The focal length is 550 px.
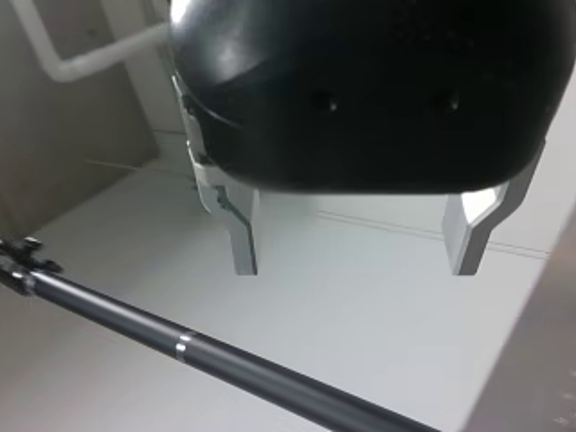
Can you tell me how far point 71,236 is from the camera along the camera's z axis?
2.24 metres

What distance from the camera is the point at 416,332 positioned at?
1370 mm

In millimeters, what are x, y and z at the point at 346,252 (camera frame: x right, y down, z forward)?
(185, 117, 1716)

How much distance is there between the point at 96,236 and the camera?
7.207ft

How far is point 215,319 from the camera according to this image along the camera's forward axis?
5.230 feet

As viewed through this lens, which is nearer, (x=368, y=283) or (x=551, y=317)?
(x=551, y=317)

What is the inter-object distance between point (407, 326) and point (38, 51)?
1.29 meters

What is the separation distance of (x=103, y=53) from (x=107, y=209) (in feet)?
2.90

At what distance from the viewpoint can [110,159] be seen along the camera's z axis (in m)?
2.59

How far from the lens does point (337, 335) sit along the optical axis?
1.42 metres

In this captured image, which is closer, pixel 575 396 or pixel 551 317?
pixel 575 396

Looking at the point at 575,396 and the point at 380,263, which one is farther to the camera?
the point at 380,263

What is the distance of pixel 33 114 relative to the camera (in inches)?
90.13

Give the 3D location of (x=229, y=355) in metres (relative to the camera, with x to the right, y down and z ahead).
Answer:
(-0.050, 0.120, 0.469)

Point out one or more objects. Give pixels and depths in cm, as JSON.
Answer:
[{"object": "small clip", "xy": [11, 261], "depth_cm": 65.2}]

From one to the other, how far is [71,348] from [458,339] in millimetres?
1112

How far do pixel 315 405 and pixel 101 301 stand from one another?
27.7cm

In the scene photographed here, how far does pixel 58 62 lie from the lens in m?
1.63
